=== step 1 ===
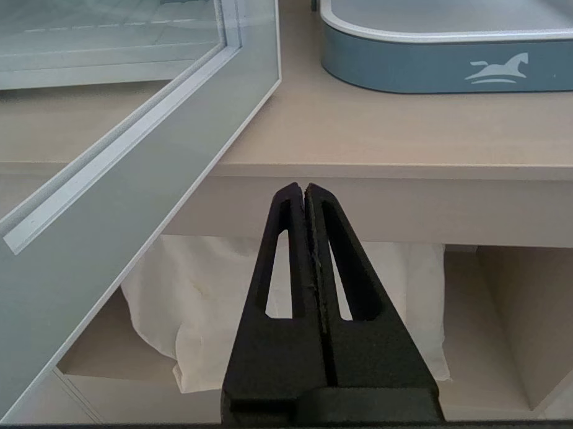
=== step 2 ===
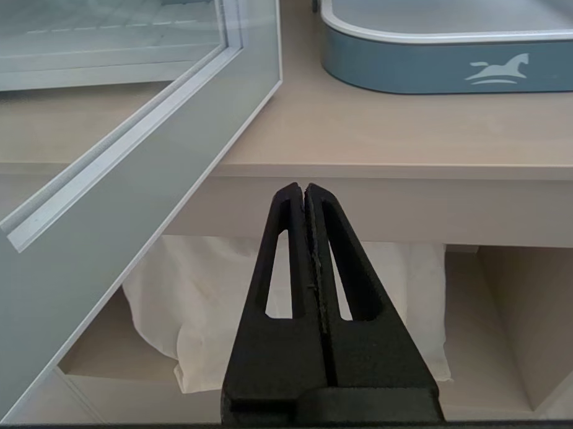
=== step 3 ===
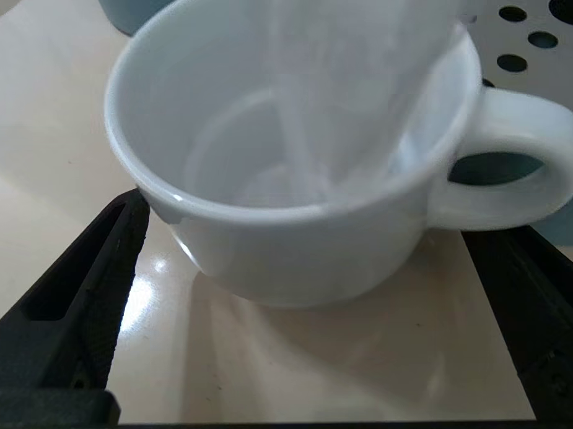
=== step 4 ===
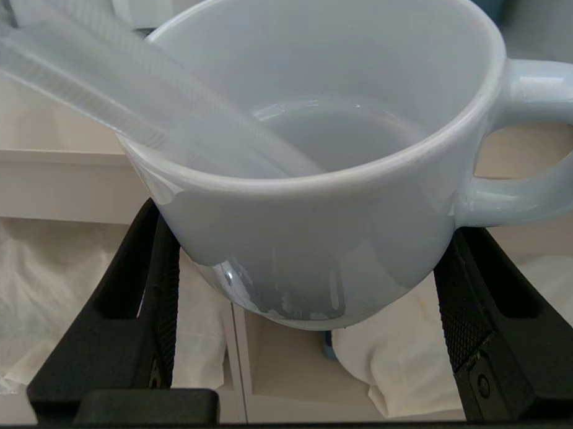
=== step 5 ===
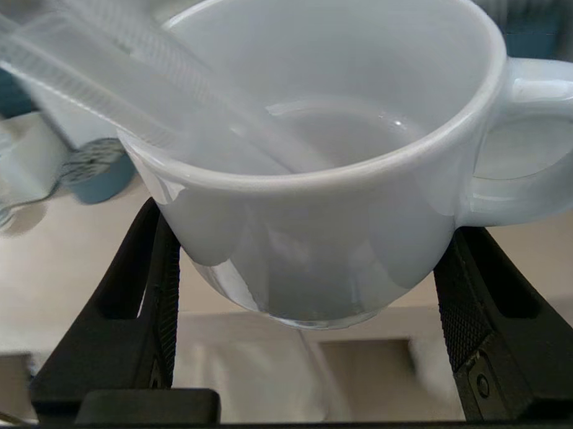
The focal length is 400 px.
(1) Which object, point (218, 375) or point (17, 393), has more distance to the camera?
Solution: point (17, 393)
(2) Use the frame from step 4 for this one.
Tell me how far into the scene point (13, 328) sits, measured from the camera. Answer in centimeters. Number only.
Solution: 77.5
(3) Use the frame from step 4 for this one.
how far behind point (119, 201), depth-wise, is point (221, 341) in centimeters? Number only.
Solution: 26.8
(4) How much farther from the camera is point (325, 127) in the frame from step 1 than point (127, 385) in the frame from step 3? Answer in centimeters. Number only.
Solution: 24.9
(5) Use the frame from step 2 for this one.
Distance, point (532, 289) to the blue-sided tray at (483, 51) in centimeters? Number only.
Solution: 45.9
